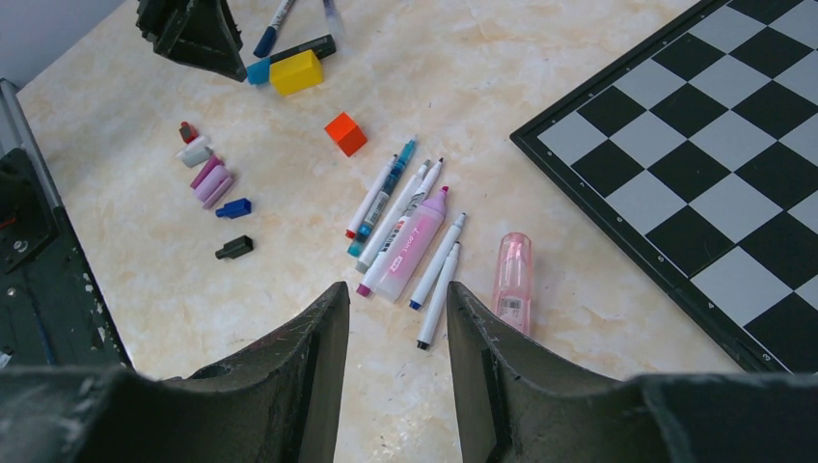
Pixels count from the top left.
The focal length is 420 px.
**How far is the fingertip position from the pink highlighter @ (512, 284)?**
6.0 inches

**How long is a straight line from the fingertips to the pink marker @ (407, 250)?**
6.9 inches

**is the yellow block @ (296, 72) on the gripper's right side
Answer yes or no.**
no

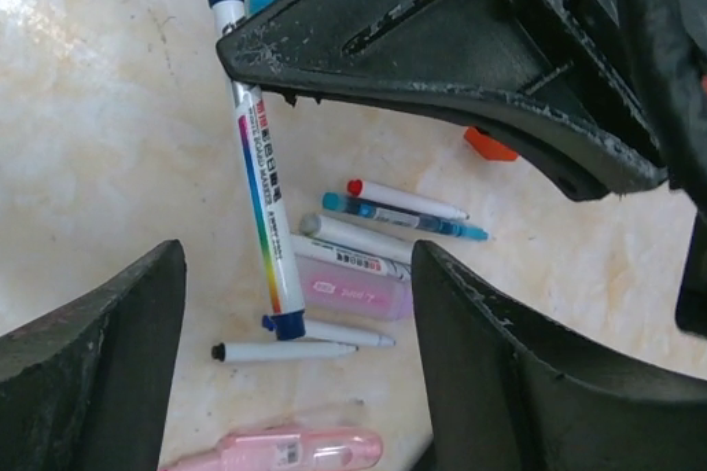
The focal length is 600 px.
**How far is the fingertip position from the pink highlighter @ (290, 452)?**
8.0 inches

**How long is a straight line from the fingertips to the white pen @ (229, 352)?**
6.8 inches

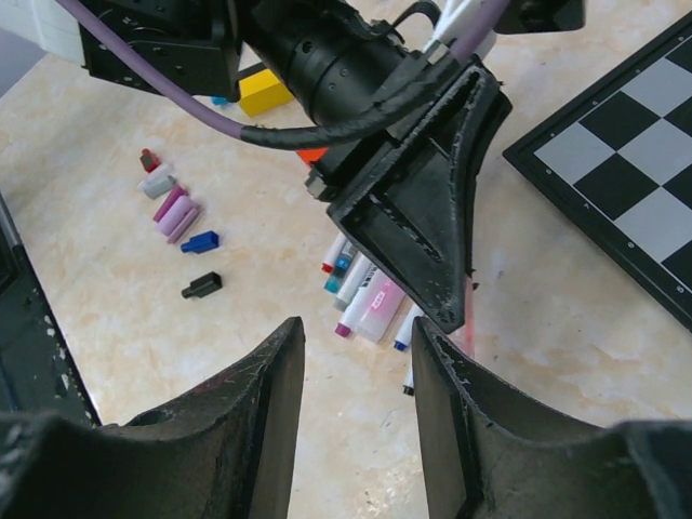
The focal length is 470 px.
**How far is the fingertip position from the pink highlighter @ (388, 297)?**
6.9 inches

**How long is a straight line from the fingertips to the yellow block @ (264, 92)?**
14.0 inches

